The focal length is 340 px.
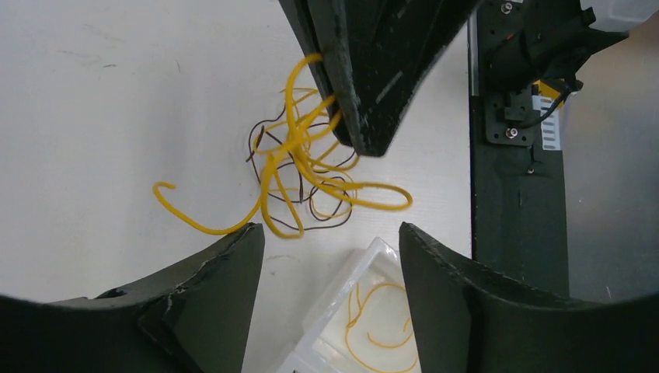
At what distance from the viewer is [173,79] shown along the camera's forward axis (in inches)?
14.27

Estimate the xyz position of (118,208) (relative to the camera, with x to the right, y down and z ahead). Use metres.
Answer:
(-0.224, 0.015, 0.340)

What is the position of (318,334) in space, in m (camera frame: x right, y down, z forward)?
(-0.016, 0.121, 0.288)

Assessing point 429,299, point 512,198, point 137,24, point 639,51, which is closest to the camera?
point 429,299

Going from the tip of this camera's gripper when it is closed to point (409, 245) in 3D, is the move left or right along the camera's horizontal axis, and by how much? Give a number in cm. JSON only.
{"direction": "right", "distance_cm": 3.0}

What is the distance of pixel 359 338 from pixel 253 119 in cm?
26.9

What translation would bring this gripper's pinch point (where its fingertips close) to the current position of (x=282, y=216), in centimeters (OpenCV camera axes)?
(-5.8, 0.7, 22.2)

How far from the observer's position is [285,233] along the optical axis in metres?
0.370

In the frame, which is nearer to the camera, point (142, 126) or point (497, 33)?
point (142, 126)

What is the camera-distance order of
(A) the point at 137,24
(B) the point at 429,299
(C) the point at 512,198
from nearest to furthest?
1. (B) the point at 429,299
2. (A) the point at 137,24
3. (C) the point at 512,198

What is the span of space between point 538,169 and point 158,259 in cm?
46.8

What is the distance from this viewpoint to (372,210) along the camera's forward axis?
1.274 feet

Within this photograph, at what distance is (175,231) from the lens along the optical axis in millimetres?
349

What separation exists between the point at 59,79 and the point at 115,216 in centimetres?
15.4

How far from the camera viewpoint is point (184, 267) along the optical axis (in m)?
0.090

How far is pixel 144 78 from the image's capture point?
0.356 m

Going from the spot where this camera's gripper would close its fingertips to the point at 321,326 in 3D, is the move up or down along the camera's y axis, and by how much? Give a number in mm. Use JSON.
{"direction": "down", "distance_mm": 97}

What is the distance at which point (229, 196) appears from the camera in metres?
0.363

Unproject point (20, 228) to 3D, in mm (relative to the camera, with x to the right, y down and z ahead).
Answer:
(-308, 33, 320)

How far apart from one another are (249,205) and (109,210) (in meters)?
0.140

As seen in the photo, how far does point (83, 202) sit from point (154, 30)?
19.9cm

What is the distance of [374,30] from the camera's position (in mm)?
92

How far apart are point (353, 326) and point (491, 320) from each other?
326 mm

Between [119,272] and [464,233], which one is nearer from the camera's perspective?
[119,272]

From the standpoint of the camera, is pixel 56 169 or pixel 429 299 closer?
pixel 429 299

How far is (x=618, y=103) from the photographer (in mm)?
468

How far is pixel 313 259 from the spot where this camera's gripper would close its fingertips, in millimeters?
231
